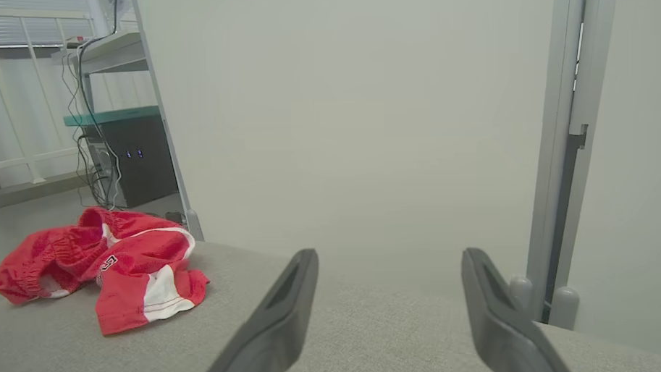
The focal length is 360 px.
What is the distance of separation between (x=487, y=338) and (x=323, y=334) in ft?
0.811

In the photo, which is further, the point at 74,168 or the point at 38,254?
the point at 74,168

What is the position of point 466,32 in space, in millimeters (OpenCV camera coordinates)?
(204, -231, 539)

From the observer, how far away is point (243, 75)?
863 mm

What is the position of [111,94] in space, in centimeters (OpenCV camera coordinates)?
(-125.4, -51.8, 230.4)

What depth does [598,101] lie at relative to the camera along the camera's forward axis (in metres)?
0.447

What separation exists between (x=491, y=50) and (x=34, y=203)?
8.534 feet

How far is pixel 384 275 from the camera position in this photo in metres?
0.758

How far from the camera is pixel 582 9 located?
443mm

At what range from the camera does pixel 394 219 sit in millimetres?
709

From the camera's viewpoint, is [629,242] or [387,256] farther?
[387,256]

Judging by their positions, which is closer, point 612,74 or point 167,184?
point 612,74

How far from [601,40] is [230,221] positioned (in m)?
0.946

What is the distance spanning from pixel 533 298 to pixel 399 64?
0.467 m

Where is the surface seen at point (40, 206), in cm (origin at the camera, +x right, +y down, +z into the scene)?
(-161.6, 12.4, 219.9)

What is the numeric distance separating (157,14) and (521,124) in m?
0.907

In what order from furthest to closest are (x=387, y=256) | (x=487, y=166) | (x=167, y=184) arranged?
(x=167, y=184) > (x=387, y=256) > (x=487, y=166)

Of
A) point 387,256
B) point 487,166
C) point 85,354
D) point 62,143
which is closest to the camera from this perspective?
point 85,354

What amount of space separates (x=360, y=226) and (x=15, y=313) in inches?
21.35

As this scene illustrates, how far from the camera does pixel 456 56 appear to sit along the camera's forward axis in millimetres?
557

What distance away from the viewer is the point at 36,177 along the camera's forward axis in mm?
2345

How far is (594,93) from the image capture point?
1.471ft

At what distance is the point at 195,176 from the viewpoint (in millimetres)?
1108
